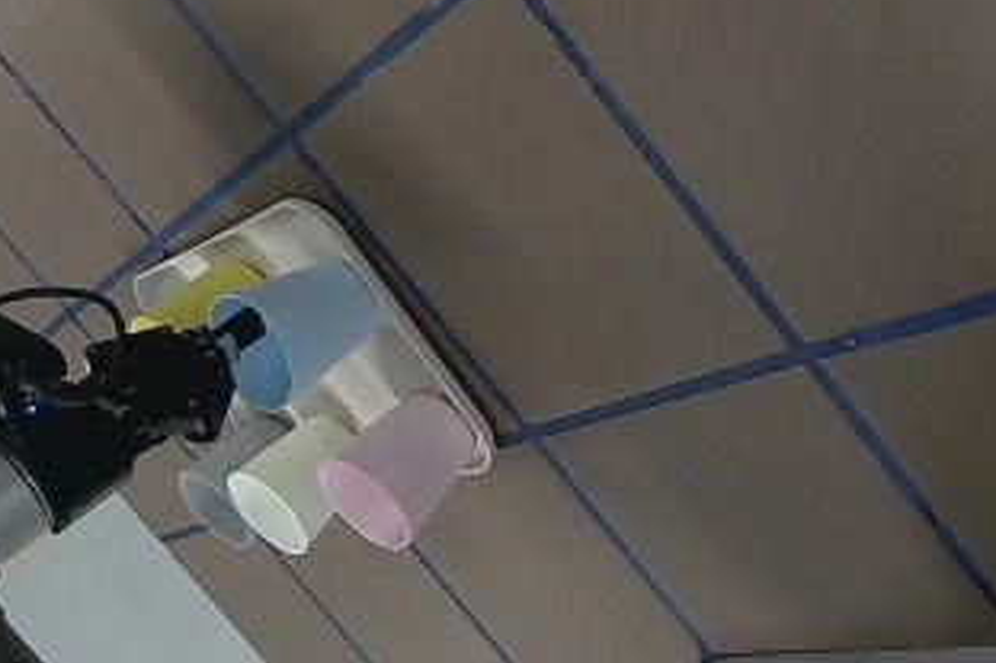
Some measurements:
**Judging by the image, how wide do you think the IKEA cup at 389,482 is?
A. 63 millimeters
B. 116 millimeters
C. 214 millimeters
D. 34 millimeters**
A

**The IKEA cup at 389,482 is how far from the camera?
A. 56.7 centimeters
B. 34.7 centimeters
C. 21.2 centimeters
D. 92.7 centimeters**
D

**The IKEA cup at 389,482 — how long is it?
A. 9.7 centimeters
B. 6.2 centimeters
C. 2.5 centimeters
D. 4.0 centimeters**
A

